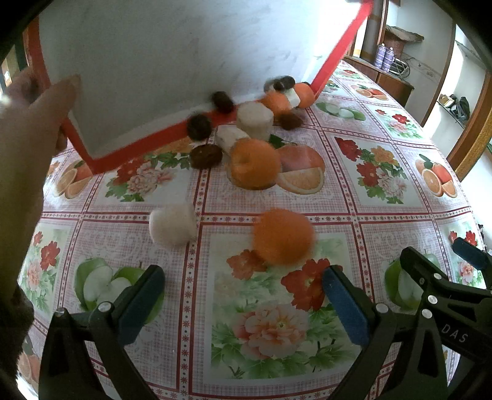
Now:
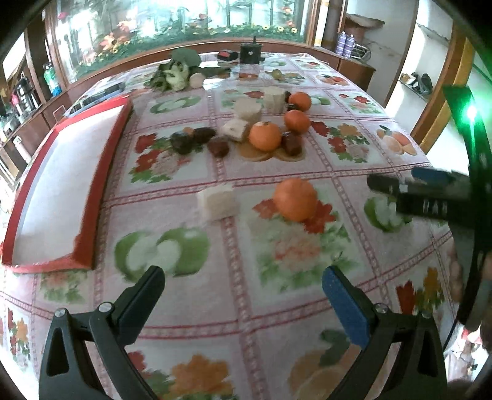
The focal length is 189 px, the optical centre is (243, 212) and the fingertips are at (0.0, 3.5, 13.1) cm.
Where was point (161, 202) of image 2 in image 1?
[127, 229]
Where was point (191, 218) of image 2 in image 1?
[151, 257]
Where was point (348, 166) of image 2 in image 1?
[378, 207]
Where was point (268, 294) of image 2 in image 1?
[217, 375]
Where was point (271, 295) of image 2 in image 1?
[221, 377]
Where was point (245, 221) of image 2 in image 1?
[213, 277]
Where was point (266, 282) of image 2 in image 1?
[218, 361]
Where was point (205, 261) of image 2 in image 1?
[155, 316]
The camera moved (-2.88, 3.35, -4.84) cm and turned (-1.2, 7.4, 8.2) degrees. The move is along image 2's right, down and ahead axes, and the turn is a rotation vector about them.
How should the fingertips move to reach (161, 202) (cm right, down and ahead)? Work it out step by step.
Same point in image 1: (127, 229)
Lens distortion: too large to triangulate
Depth ≈ 16.3 cm
Right of the camera ≈ -7.5 cm
Down from the camera ≈ -0.8 cm
From the fingertips = (right, down, depth) - fingertips = (-7.5, -0.8, 16.3) - (0.0, 3.5, 13.1) = (-7.5, -4.3, 3.2) cm
Would the fingertips close on that exact spot? no
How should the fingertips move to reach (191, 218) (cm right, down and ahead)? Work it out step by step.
Same point in image 1: (151, 257)
Lens distortion: too large to triangulate
Depth ≈ 15.7 cm
Right of the camera = (x - centre x) · depth / focal length = (191 - 243) · 15.7 / 189 = -4.3 cm
Down from the camera = (y - centre y) · depth / focal length = (218 - 212) · 15.7 / 189 = 0.5 cm
From the fingertips = (right, down, depth) - fingertips = (-4.3, 0.5, 15.7) - (0.0, 3.5, 13.1) = (-4.3, -3.0, 2.6) cm
Would the fingertips close on that exact spot? no
